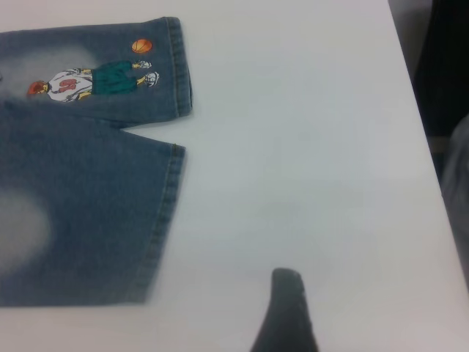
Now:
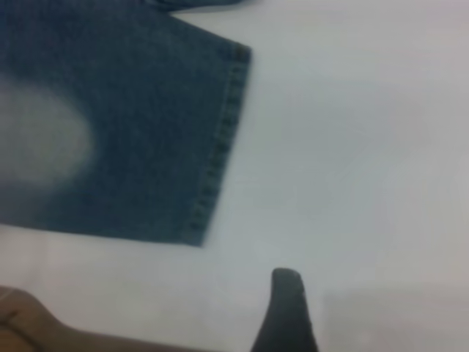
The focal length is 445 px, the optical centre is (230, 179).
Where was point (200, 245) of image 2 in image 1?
[144, 301]
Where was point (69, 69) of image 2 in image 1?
[32, 174]
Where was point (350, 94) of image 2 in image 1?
[264, 172]
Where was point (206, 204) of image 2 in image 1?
[150, 267]
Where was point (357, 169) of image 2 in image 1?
[276, 225]
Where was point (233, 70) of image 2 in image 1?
[171, 163]
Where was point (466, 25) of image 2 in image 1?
[344, 120]
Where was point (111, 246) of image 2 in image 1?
[61, 314]
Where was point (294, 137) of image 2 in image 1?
[223, 206]
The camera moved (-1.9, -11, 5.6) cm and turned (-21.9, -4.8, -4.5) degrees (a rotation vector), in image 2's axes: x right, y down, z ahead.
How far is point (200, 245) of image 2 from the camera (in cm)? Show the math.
Same point in image 1: (144, 301)
Lens distortion: small
Corrected for the turn = (144, 301) rotated by (21.9, 4.8, 4.5) degrees = (182, 122)
Shift in y = 122 - 245 = -123 px
Pixels from centre = 122 - 179 = -57 px
Depth = (focal length * move down - pixels from centre * move ahead) / shift = (445 * (-11) - (-57) * 5.6) / (-123) = (-4895 - (-319.2)) / (-123) = -4575.8 / (-123) = 37.2 cm
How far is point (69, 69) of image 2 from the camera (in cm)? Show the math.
Same point in image 1: (32, 174)
Lens distortion: small
Corrected for the turn = (32, 174) rotated by (21.9, 4.8, 4.5) degrees = (68, -18)
Shift in y = -18 - 69 = -87 px
Pixels from centre = -18 - 179 = -197 px
Depth = (focal length * move down - pixels from centre * move ahead) / shift = (445 * (-11) - (-197) * 5.6) / (-87) = (-4895 - (-1103.2)) / (-87) = -3791.8 / (-87) = 43.6 cm
